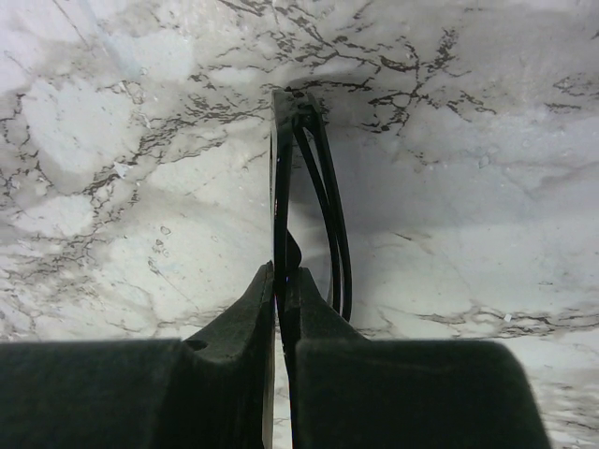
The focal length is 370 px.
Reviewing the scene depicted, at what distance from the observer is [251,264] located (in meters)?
0.19

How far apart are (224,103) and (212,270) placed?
0.10m

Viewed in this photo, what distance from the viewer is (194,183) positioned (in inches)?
6.56

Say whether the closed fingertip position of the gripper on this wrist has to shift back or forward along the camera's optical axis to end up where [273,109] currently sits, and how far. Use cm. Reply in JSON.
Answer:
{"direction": "back", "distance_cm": 2.5}

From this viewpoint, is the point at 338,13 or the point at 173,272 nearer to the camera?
the point at 338,13

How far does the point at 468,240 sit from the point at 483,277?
0.82 inches

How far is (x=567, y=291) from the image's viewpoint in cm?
14.6

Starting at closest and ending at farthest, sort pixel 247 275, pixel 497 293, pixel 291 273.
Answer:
pixel 291 273 → pixel 497 293 → pixel 247 275

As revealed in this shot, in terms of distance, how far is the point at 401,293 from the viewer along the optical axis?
0.17 meters

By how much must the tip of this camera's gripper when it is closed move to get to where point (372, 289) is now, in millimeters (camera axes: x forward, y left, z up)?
(27, -41, -12)

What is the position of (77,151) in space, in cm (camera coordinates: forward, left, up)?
(17.4, 10.7, 3.6)

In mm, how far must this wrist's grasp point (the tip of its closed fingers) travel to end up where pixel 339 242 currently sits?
26

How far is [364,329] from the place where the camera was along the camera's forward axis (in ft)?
0.64

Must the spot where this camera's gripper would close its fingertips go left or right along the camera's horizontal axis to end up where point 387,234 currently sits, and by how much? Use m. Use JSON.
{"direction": "right", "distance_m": 0.043}

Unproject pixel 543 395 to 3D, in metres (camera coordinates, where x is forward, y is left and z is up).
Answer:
(0.189, -0.126, -0.088)

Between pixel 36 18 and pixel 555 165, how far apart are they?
0.631 ft

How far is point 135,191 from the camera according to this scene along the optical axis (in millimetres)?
180

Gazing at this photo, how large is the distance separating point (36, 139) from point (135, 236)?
65mm

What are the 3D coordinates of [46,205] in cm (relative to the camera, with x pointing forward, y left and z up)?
(20.7, 14.5, 1.2)

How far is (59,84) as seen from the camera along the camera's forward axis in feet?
0.50

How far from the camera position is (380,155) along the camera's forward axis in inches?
5.25

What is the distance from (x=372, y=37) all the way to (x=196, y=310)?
0.18m

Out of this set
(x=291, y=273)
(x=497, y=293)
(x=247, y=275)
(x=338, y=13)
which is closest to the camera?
(x=338, y=13)

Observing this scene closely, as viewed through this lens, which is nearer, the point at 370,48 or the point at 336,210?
the point at 370,48

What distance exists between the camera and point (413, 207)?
0.468ft

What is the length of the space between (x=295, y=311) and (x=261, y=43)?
0.09 m

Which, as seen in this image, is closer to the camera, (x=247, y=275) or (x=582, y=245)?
(x=582, y=245)
